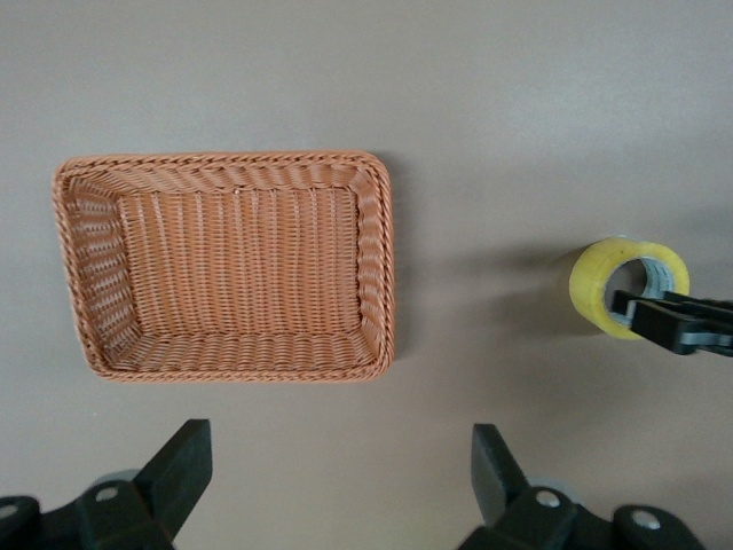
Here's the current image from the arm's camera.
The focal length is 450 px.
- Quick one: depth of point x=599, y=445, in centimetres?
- 57.8 centimetres
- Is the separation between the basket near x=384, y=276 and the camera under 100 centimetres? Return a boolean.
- true
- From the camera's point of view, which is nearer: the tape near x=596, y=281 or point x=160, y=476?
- point x=160, y=476
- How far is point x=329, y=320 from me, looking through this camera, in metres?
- 0.537 metres
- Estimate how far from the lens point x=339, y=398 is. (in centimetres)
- 56.5 centimetres
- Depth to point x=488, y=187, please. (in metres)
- 0.505 metres
